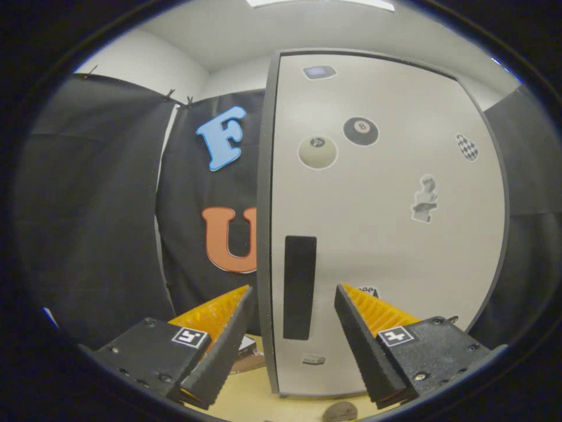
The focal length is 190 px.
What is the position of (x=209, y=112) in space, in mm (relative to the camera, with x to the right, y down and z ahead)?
(-457, -710, 975)

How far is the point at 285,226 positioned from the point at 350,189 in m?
0.099

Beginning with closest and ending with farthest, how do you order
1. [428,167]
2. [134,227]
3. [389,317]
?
[389,317], [428,167], [134,227]

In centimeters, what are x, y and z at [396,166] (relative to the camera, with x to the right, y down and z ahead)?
(15.2, -6.9, 21.1)

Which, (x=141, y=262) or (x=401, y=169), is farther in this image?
(x=141, y=262)

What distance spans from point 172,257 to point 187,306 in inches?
13.90

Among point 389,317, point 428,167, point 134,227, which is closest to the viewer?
point 389,317

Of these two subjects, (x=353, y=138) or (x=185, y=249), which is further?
(x=185, y=249)

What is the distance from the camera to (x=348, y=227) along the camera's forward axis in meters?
0.221

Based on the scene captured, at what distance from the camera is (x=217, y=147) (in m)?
0.939

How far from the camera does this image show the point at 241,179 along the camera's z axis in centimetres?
89.5

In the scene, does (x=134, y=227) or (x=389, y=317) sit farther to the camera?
(x=134, y=227)

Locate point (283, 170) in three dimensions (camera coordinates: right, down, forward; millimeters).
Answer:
(3, -61, 244)

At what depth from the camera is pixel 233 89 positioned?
1.255 metres

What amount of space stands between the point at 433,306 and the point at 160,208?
119.9cm

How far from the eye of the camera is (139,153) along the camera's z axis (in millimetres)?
739

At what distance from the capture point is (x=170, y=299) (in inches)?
33.74

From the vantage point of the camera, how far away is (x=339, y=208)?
0.739 feet

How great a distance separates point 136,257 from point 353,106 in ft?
3.507

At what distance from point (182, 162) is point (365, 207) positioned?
1.048m

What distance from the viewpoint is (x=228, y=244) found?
86.6 centimetres

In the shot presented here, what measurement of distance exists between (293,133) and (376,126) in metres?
0.122

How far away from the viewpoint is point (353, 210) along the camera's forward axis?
22.1cm
